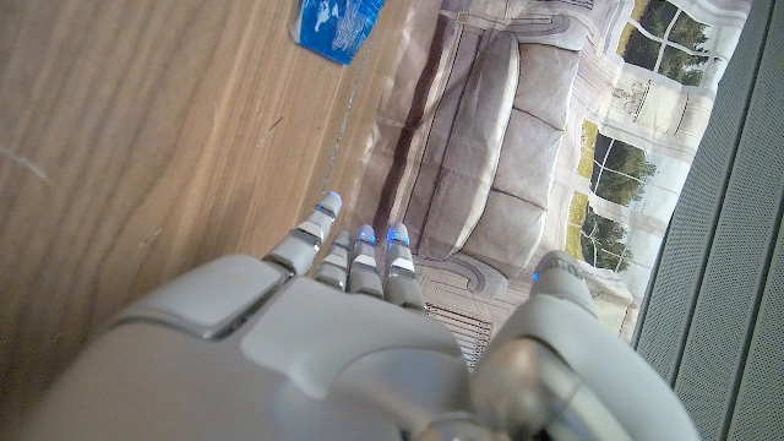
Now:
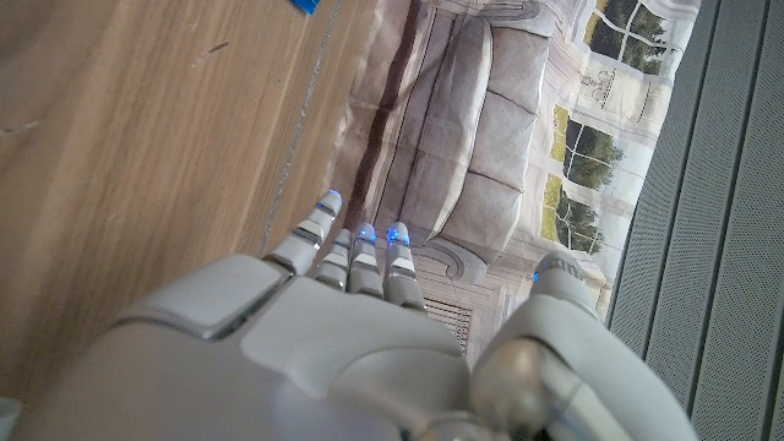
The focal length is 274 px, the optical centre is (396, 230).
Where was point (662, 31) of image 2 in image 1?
[704, 38]
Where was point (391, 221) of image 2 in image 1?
[414, 236]
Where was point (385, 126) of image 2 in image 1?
[410, 144]
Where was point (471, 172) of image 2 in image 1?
[494, 189]
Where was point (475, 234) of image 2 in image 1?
[497, 251]
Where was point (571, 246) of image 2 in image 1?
[596, 264]
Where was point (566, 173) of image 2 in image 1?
[593, 188]
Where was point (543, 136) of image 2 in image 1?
[570, 153]
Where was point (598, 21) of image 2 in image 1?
[633, 31]
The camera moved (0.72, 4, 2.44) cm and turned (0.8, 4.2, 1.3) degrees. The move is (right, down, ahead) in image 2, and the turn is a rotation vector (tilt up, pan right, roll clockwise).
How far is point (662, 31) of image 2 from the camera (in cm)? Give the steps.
Match in image 1: (704, 38)
Lens distortion: small, but non-square pixels can throw off triangulation
Estimated depth ≈ 77.4 cm
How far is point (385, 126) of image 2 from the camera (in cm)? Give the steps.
Match in image 1: (410, 144)
Lens distortion: small, but non-square pixels can throw off triangulation
Estimated depth ≈ 62.6 cm
